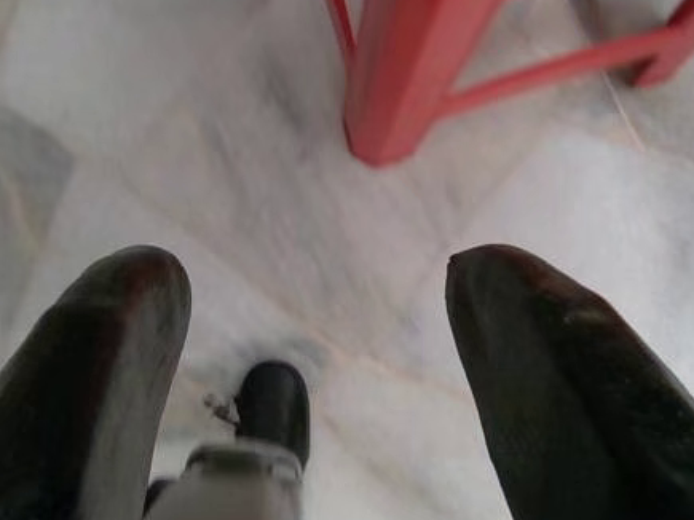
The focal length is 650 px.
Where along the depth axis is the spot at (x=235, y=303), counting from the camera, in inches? 26.2 inches
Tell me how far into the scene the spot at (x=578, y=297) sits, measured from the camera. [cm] 7.9 centimeters
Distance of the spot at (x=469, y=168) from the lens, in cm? 67.0 centimeters
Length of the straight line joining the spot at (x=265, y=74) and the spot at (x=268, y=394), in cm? 33.3 centimeters
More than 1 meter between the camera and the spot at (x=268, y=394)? No
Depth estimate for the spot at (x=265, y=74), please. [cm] 67.2 centimeters
